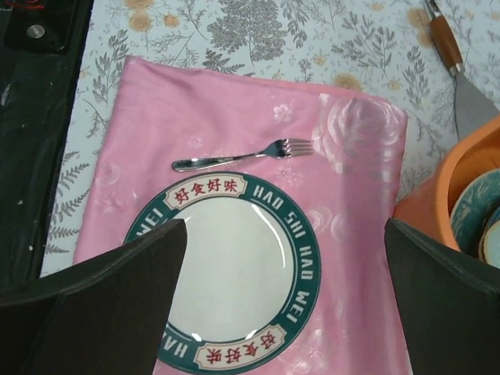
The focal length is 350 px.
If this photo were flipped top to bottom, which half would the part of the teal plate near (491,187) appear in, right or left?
right
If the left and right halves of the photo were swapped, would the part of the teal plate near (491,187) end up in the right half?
no
